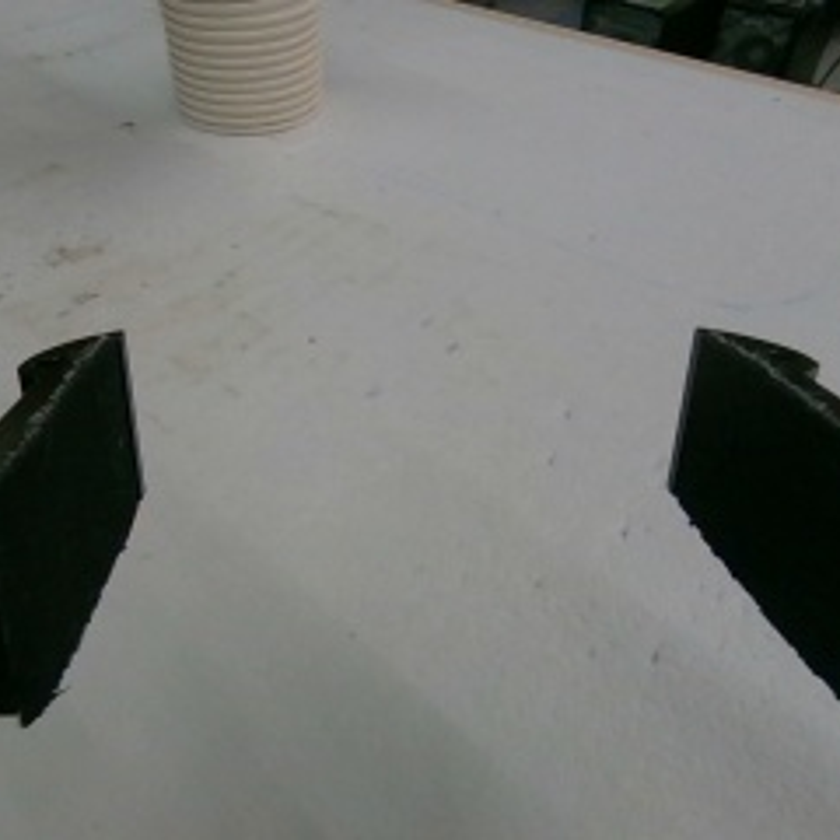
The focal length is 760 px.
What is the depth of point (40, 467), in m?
0.082
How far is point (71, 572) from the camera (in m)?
0.088
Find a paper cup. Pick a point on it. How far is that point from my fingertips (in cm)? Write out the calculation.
Where the fingertips would meet: at (405, 463), depth ≈ 11.2 cm
Paper cup: at (239, 43), depth ≈ 32.9 cm
Ahead = object depth − fingertip depth = 32.9 − 11.2 = 21.7 cm
Right of the fingertips ≈ -5.5 cm
Down from the fingertips ≈ -17.0 cm
Straight-line distance = √(ahead² + right² + down²) = √(21.7² + (-5.5)² + (-17.0)²) = 28.1 cm
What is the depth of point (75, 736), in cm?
15.4
